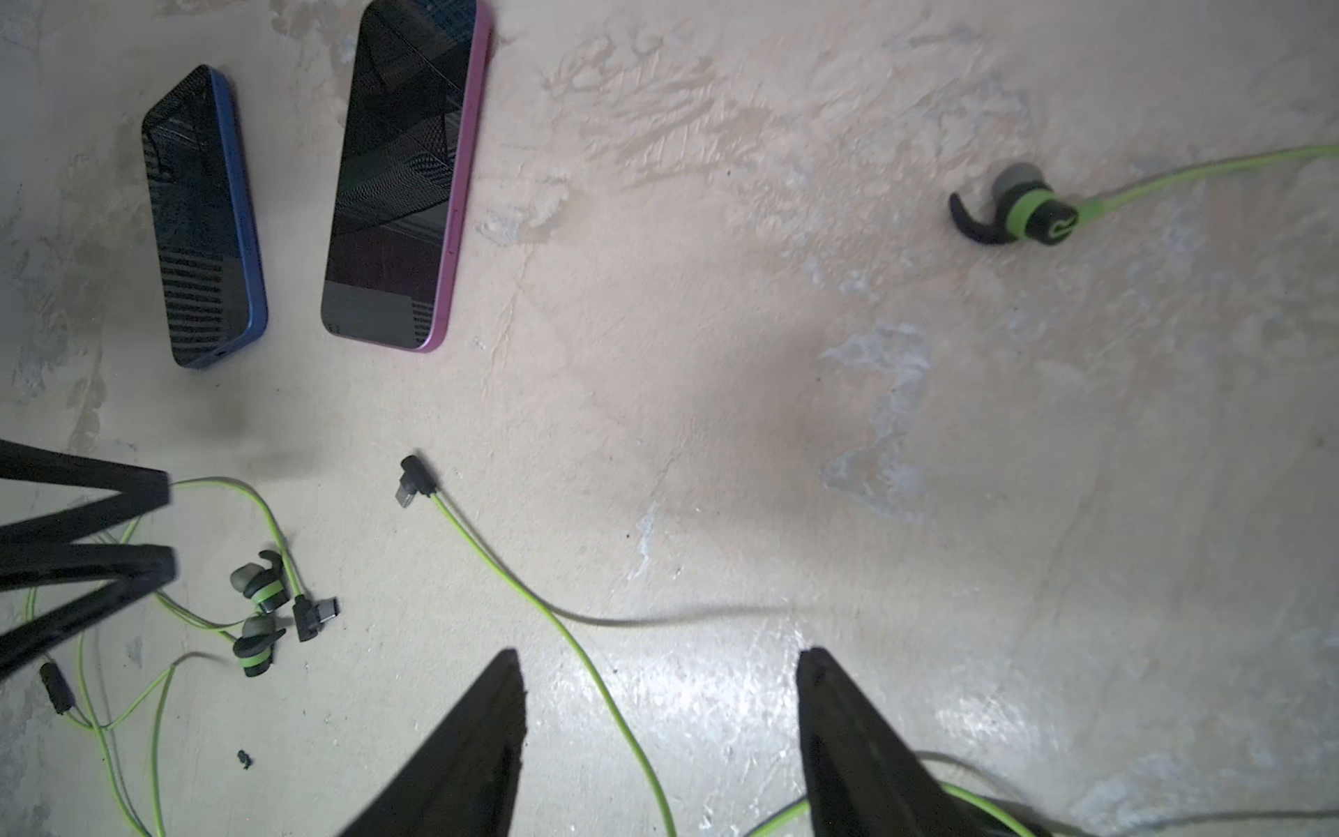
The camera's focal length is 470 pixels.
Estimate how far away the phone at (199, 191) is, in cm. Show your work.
Physical size ≈ 15.3 cm
Edges: (183, 79), (223, 356)
Size in pixels = √((223 − 183)² + (356 − 79)²) = 280 px
Distance = focal length × physical size ÷ size in pixels = 470 × 15.3 ÷ 280 = 25.7 cm
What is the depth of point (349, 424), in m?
0.232
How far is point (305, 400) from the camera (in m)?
0.243
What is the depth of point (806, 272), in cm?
16.3
